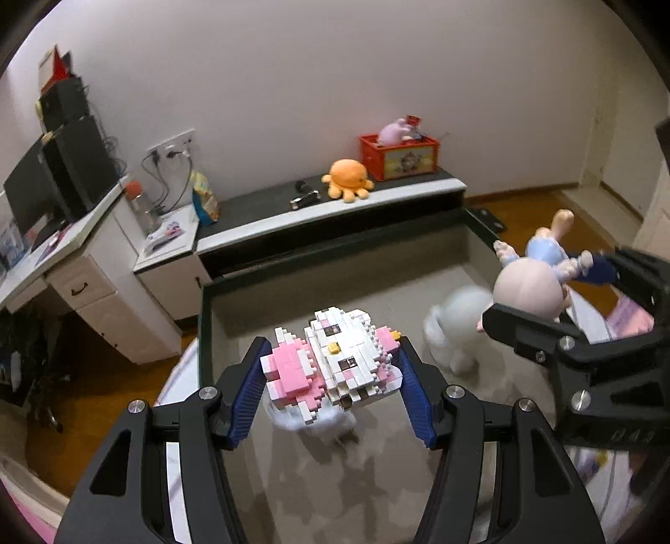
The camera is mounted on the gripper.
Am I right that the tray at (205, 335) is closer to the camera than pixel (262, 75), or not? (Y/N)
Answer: Y.
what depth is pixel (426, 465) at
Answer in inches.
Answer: 5.4 inches.
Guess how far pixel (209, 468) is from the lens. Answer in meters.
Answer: 0.044 meters.
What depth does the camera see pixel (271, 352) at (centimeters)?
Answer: 10.9 centimeters.
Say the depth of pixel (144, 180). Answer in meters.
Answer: 0.920 meters.
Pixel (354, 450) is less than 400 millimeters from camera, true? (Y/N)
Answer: Y.
